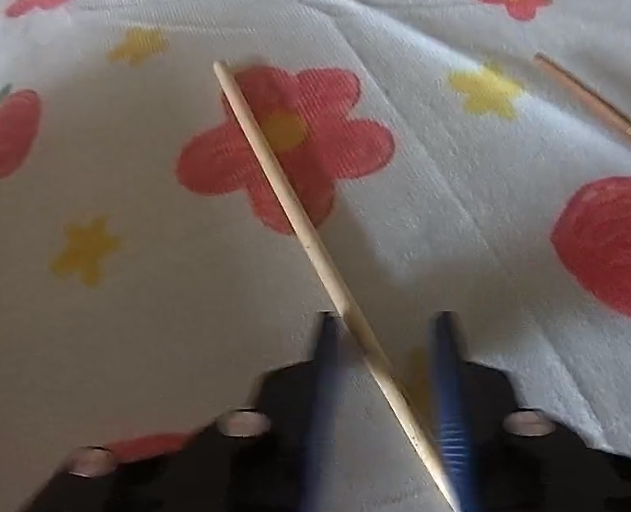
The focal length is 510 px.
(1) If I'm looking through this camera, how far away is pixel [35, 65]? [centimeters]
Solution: 19.2 centimeters
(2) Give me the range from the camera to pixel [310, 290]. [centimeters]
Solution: 14.0 centimeters
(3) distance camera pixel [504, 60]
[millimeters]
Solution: 171 millimeters
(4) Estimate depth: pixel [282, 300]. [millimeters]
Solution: 140 millimeters
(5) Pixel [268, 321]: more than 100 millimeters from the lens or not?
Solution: yes
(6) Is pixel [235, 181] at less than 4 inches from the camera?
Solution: no
